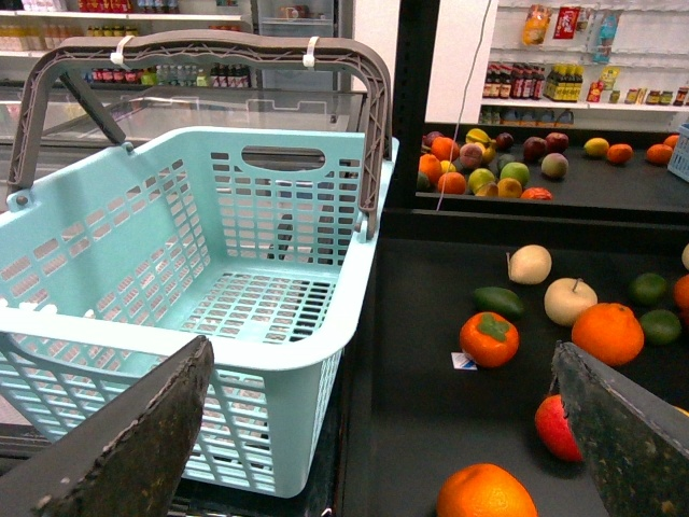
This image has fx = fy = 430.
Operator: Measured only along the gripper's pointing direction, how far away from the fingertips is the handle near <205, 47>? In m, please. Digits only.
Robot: 0.229
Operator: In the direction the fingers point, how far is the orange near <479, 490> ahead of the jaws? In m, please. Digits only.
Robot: 0.162
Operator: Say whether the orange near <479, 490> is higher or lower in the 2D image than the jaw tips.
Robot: lower
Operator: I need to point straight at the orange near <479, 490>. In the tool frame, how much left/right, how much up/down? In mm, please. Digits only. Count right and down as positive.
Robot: [119, 316]
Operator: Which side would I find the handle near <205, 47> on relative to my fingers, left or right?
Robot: left
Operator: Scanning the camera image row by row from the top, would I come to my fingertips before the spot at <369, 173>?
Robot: no
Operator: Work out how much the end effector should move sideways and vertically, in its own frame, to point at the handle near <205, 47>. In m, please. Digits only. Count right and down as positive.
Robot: [-0.098, -0.052]
